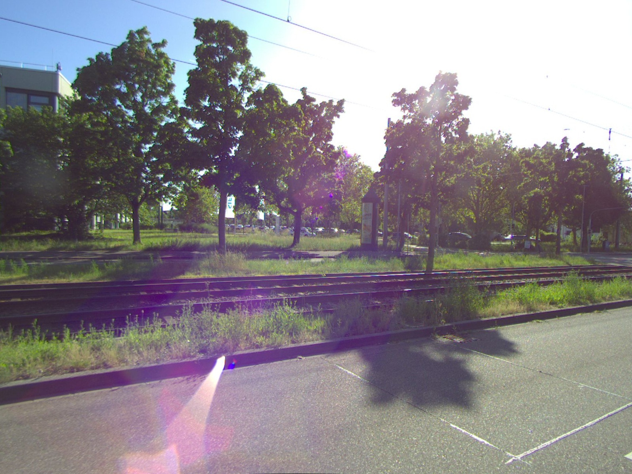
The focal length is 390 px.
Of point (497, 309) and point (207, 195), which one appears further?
point (207, 195)

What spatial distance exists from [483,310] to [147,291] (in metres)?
8.12

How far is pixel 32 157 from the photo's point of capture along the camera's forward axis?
88.8ft

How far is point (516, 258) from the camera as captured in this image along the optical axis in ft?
75.4

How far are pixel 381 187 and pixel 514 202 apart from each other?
80.5 feet

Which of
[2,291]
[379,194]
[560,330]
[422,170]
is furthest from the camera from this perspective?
[379,194]

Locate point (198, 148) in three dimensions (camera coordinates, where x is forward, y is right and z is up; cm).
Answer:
(1211, -371, 268)

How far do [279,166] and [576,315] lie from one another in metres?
11.1

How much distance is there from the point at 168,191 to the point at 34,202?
10.4 meters

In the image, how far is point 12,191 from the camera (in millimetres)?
26491

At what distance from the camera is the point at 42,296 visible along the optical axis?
882 cm

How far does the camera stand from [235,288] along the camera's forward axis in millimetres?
10158

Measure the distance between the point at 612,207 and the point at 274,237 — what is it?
4807 centimetres

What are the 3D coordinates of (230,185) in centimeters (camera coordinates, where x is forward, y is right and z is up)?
(1430, -319, 184)

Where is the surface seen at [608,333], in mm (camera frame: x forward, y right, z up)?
(6543, 4761, -1524)

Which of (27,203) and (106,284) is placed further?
(27,203)

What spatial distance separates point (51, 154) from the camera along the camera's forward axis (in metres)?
24.7

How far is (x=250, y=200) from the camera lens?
93.5 feet

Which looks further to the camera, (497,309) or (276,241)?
(276,241)

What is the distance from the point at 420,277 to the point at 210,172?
8533mm

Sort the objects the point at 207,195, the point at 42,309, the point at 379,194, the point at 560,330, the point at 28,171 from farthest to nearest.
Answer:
1. the point at 207,195
2. the point at 379,194
3. the point at 28,171
4. the point at 42,309
5. the point at 560,330

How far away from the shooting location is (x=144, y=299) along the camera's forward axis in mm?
8724

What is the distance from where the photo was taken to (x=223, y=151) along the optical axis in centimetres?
1377
